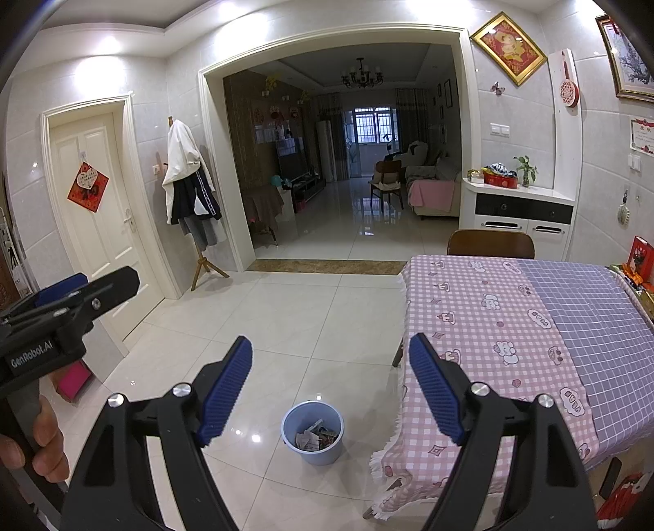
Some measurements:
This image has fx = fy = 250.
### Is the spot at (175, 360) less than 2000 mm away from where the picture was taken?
yes

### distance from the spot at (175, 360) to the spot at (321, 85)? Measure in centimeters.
599.0 cm

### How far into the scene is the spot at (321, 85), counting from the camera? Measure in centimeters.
464.4 cm

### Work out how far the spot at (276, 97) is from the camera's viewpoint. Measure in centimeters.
361.7 cm

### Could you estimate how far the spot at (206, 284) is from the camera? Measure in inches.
94.9 in

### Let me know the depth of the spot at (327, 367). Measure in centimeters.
140.1 cm

